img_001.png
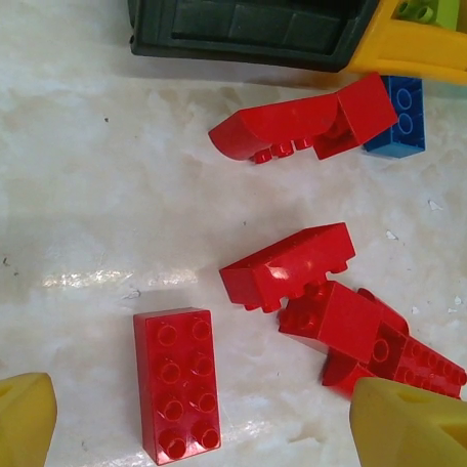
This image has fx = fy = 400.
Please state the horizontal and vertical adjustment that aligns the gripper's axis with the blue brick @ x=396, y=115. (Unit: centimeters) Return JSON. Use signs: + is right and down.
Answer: {"right_cm": 12.1, "down_cm": -3.8}
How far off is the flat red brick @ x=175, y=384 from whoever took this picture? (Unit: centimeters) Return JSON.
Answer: {"answer_cm": 17.6}
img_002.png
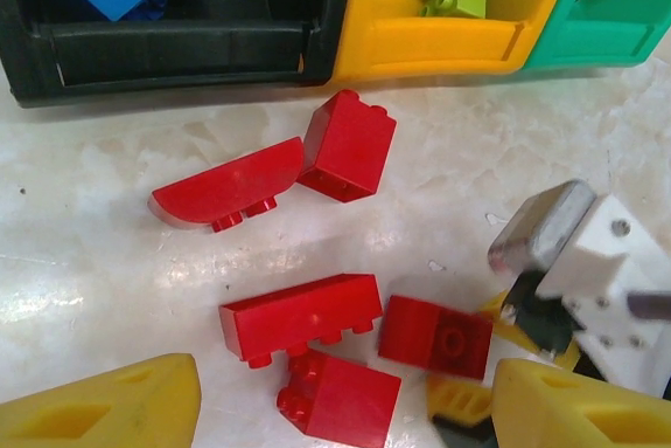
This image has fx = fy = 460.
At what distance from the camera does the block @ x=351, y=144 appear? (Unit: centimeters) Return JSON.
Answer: {"answer_cm": 20.5}
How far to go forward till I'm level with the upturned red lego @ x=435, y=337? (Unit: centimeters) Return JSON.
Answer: {"answer_cm": 10.2}
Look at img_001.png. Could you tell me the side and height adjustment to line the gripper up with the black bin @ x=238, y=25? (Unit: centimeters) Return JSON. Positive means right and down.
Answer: {"right_cm": 1.5, "down_cm": -8.3}
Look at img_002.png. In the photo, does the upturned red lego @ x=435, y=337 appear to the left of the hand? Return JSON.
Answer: {"answer": false}
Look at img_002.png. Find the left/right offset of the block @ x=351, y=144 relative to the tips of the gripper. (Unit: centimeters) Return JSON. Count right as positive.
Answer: {"right_cm": 0.2}
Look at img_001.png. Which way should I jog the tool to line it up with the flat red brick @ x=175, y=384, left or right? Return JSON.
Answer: {"answer": "left"}
